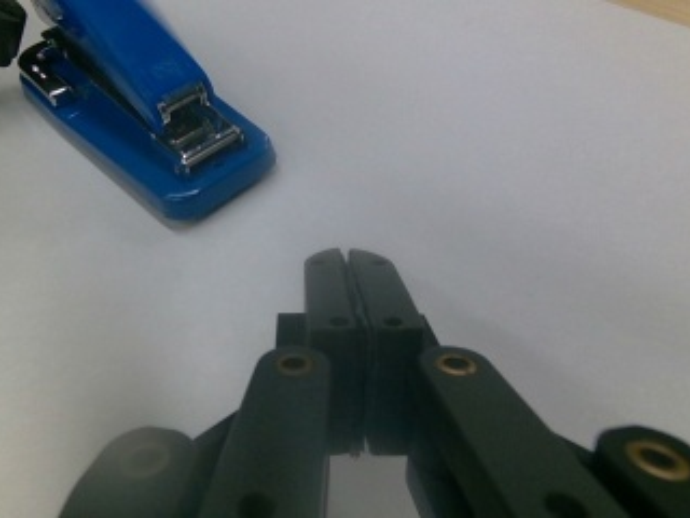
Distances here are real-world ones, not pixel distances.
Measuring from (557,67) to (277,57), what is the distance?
0.431 feet

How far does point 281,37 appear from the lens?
0.778 ft

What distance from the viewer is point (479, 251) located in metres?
0.161

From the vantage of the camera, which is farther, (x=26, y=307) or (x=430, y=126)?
(x=430, y=126)

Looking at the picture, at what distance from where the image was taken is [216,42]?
0.235 metres

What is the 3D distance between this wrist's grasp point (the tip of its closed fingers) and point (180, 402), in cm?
5.7

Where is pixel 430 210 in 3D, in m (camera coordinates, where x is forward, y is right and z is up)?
(0.171, 0.030, 0.017)

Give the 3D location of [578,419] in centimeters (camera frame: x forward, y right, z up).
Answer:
(12.9, 6.1, -4.2)

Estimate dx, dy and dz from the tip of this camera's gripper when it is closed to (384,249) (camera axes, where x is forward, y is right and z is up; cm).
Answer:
(4.7, 1.4, 1.0)

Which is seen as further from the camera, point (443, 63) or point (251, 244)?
point (443, 63)

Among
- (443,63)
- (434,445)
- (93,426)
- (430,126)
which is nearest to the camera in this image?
(434,445)

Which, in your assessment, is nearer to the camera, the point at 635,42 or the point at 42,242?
the point at 42,242

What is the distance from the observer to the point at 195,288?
0.147 m

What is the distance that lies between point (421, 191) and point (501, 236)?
3.3cm

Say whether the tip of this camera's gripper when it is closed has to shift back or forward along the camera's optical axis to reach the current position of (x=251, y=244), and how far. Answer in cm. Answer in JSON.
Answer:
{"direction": "forward", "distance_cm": 4.6}

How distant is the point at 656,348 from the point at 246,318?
0.391 feet

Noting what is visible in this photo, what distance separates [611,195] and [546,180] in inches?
0.88

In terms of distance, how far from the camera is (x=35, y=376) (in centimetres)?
12.8

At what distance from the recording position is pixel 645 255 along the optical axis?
162 mm

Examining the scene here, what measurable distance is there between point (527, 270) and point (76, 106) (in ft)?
0.604

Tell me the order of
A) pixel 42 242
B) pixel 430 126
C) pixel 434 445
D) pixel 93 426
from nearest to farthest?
1. pixel 434 445
2. pixel 93 426
3. pixel 42 242
4. pixel 430 126

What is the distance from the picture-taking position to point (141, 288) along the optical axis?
14.7 cm

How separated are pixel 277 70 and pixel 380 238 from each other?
4.32 inches

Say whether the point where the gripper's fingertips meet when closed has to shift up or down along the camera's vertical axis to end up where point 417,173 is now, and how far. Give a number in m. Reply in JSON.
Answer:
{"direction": "up", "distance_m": 0.039}

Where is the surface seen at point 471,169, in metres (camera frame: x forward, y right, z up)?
(0.184, 0.048, 0.034)

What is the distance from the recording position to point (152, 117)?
0.151 metres

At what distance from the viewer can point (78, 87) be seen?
18.6 centimetres
